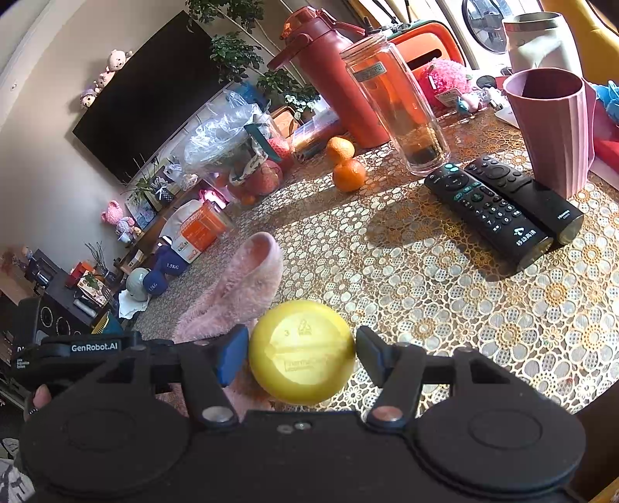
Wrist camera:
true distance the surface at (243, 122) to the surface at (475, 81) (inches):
18
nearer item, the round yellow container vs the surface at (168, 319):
round yellow container
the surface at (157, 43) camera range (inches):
50
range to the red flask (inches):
15
